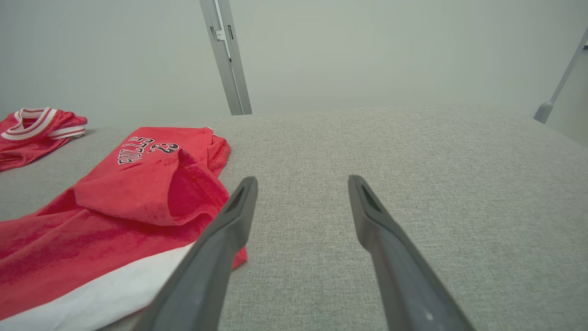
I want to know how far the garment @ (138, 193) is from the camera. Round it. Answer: 18 centimeters
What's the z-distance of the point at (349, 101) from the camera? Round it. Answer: 72 centimeters
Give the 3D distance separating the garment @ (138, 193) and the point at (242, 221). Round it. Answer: 15 centimeters
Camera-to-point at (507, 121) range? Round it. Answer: 35 centimeters
